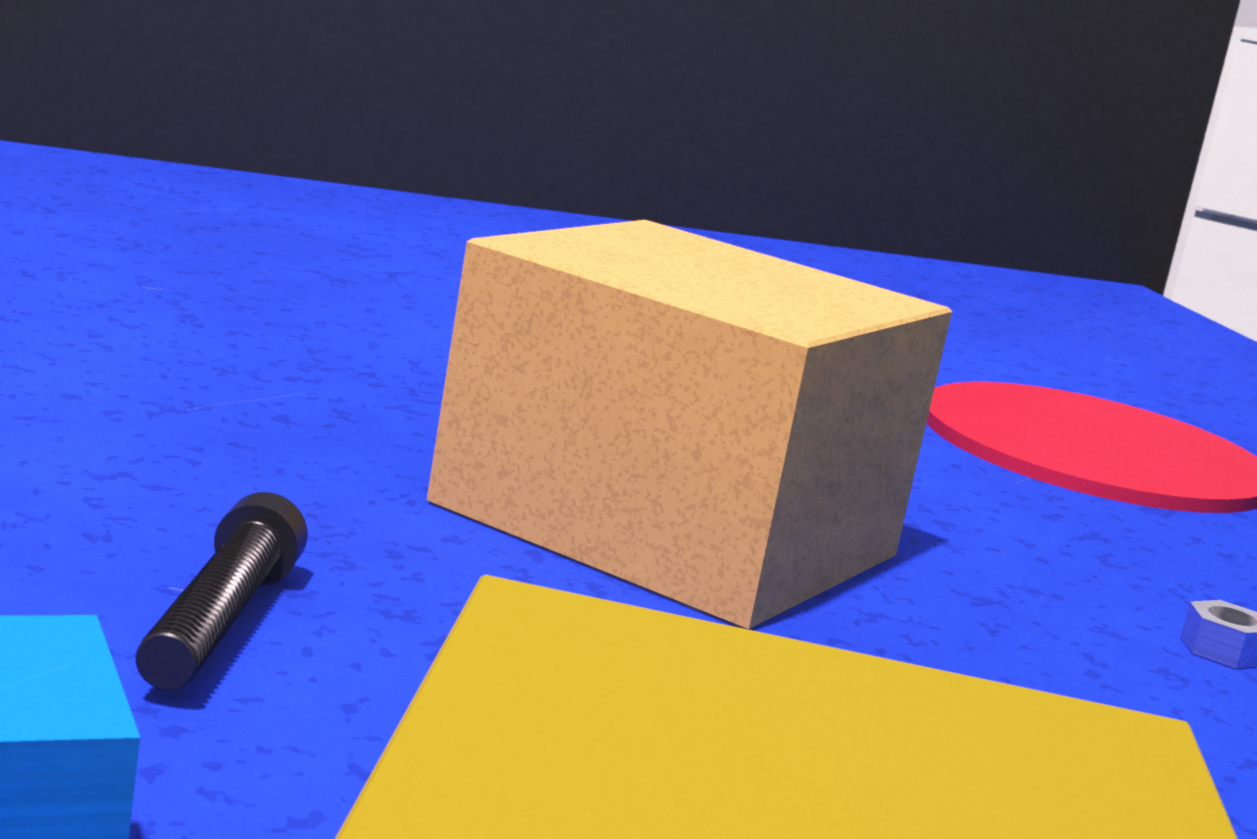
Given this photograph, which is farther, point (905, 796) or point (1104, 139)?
point (1104, 139)

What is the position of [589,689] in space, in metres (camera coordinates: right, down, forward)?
(-0.005, 0.036, 0.251)

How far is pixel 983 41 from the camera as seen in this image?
792mm

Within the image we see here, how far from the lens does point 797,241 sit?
79.9 cm

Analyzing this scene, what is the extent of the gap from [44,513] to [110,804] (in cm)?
15.8

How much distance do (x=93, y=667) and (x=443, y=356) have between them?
29.8 cm

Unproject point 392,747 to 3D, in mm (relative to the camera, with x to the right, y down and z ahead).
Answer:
(-28, 39, 225)

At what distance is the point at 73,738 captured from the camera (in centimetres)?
20.8

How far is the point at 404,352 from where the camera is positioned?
51.6 cm

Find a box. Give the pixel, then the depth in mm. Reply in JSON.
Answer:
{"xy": [684, 412], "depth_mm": 364}

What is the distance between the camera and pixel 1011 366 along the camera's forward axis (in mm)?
637

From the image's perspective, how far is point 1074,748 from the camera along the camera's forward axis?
0.854 feet

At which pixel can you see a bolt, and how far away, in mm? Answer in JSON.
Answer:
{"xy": [223, 587], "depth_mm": 311}

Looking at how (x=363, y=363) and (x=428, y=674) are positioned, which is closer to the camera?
(x=428, y=674)

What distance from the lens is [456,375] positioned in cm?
39.3

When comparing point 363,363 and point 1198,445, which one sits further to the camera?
point 1198,445

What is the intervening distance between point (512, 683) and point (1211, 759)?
159 mm

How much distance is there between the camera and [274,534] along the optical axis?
0.34 meters

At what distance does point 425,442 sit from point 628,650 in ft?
0.61
